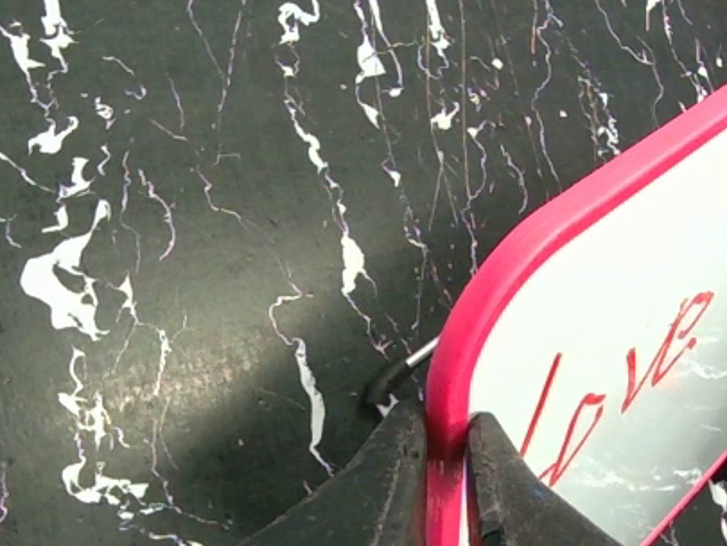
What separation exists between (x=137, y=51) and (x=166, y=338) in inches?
5.08

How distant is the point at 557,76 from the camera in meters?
0.456

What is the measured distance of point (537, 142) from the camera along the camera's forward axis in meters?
0.437

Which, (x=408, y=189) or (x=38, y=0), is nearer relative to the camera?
(x=38, y=0)

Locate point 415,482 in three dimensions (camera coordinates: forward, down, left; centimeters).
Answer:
(10.4, 2.9, -0.7)

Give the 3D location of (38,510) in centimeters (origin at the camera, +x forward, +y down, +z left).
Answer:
(29.8, 8.9, 12.0)

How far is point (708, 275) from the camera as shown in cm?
19.7

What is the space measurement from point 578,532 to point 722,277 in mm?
153

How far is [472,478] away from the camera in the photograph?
11.2cm

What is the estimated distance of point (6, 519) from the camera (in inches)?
11.56

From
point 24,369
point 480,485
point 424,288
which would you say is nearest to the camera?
point 480,485

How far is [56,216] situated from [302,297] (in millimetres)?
105

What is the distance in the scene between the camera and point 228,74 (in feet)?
1.231

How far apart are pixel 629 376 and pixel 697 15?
1.370ft

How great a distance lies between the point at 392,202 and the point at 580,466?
207 millimetres

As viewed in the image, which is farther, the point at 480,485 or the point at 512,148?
the point at 512,148

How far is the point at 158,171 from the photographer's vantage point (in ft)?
1.149

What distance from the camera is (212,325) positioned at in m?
0.341

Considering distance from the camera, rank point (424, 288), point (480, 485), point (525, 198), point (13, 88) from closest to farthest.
point (480, 485)
point (13, 88)
point (424, 288)
point (525, 198)

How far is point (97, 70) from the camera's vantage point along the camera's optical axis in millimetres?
353

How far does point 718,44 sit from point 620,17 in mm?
90

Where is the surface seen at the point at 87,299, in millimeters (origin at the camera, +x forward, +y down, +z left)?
(325, 11, 109)
